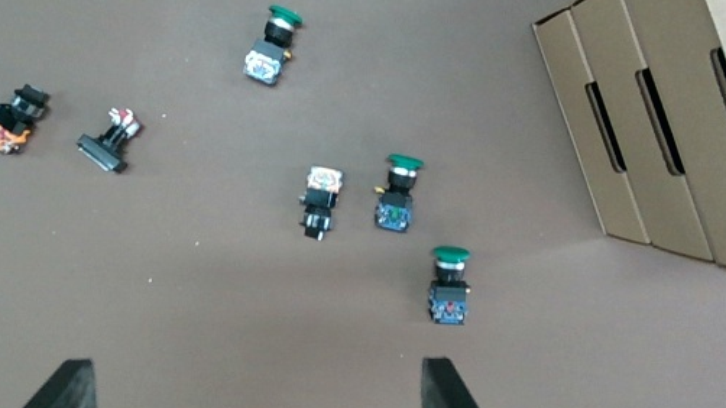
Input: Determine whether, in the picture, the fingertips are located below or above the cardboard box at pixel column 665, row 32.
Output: below
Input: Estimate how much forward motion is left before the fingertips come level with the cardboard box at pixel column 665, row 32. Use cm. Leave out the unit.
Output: 23.9
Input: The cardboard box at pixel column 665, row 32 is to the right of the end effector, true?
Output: yes
